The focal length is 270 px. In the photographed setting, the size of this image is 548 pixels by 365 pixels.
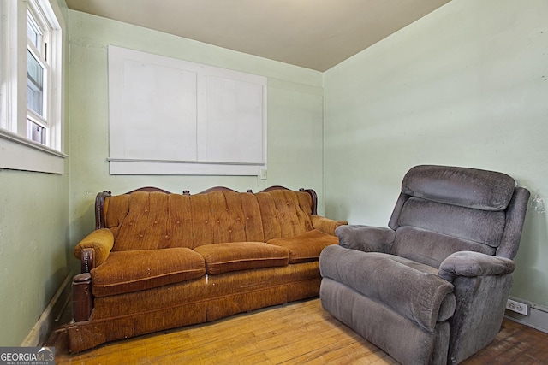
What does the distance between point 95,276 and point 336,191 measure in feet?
8.96

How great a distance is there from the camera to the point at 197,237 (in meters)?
2.42

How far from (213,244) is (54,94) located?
1.75 metres

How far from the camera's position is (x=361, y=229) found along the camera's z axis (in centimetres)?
212

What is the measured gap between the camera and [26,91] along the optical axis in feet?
4.89

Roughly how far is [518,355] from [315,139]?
2829 millimetres

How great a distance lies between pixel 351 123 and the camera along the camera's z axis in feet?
10.9

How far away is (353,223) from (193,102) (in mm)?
2314

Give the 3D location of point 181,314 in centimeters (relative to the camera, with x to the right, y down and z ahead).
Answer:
(-63, 90, 183)

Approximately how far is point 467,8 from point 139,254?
10.6ft

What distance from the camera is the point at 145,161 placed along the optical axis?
8.87 feet

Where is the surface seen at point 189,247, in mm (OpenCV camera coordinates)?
(-747, 576, 2385)

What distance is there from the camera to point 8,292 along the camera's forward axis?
4.16 feet

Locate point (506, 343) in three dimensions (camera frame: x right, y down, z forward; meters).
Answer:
(1.45, 1.00, 1.68)

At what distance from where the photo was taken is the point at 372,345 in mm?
1670

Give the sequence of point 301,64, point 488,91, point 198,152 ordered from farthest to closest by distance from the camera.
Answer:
point 301,64 > point 198,152 > point 488,91

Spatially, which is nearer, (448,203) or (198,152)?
(448,203)

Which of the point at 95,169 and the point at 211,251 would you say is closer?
the point at 211,251

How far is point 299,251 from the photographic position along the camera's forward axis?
227cm

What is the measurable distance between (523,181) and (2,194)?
306 cm

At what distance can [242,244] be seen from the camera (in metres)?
2.24

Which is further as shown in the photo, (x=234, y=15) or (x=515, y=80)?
(x=234, y=15)

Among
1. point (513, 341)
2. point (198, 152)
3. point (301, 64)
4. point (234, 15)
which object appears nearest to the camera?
point (513, 341)
